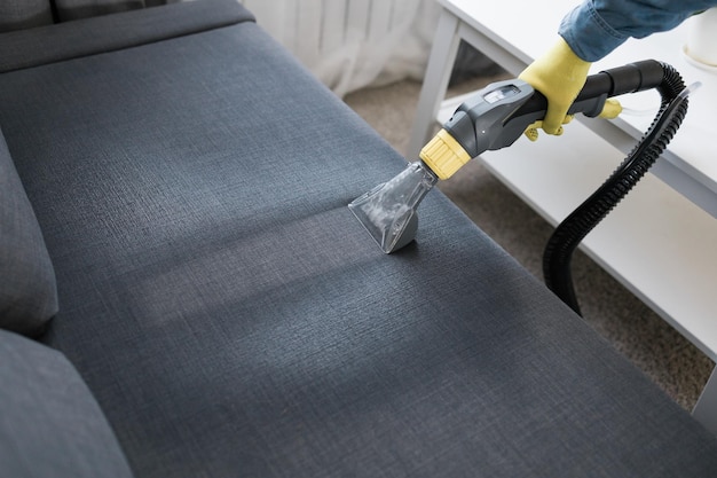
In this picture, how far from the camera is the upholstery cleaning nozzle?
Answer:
Roughly 1.7 meters.
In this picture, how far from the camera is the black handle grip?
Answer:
Roughly 1.7 meters.
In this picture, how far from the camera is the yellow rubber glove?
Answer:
Roughly 1.7 meters.
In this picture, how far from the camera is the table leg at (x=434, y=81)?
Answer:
Roughly 2.3 meters.
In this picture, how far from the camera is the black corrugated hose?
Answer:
Roughly 1.8 meters.
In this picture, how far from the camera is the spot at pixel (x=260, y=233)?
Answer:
Roughly 1.7 meters.
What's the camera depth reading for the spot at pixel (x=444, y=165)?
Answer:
The depth is 1.6 meters.
